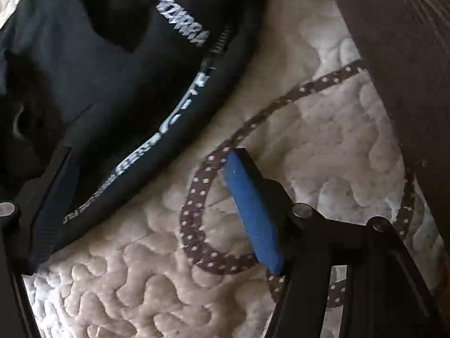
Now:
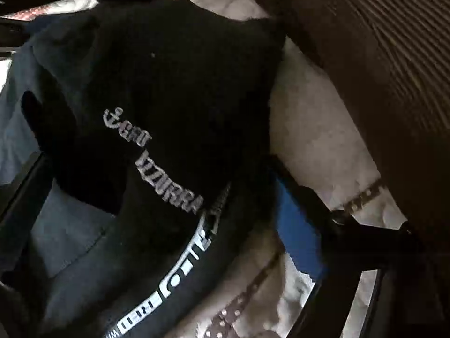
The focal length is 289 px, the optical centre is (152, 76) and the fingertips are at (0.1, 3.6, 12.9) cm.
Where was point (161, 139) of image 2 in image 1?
out of view
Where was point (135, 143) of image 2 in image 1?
out of view
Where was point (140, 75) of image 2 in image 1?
out of view
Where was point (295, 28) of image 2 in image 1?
out of view
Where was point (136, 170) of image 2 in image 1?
[156, 10]
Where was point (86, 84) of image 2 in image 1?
out of view
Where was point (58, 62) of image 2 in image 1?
out of view
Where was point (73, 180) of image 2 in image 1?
[101, 27]
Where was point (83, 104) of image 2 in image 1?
out of view
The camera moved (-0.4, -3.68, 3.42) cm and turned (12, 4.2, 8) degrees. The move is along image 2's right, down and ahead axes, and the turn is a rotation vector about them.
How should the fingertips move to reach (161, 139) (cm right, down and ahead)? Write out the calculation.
Match in image 1: out of view, so can't triangulate
Estimated depth: about 11.1 cm
Right of the camera = (x - centre x) * depth / focal length = (161 - 152) * 11.1 / 289 = 0.3 cm
Down from the camera = (y - centre y) * depth / focal length = (139 - 76) * 11.1 / 289 = 2.4 cm
From the fingertips = (right, down, depth) - fingertips = (0.3, 2.4, 11.1) - (0.1, 3.6, 12.9) = (0.2, -1.2, -1.8) cm
Would closing now pinch that exact spot? maybe
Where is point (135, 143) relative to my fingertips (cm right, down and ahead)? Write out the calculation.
Match in image 1: out of view, so can't triangulate
Estimated depth: about 11.6 cm
Right of the camera = (x - centre x) * depth / focal length = (135 - 152) * 11.6 / 289 = -0.7 cm
Down from the camera = (y - centre y) * depth / focal length = (143 - 76) * 11.6 / 289 = 2.7 cm
From the fingertips = (right, down, depth) - fingertips = (-0.7, 2.7, 11.6) - (0.1, 3.6, 12.9) = (-0.8, -0.9, -1.3) cm
Would closing now pinch that exact spot? maybe
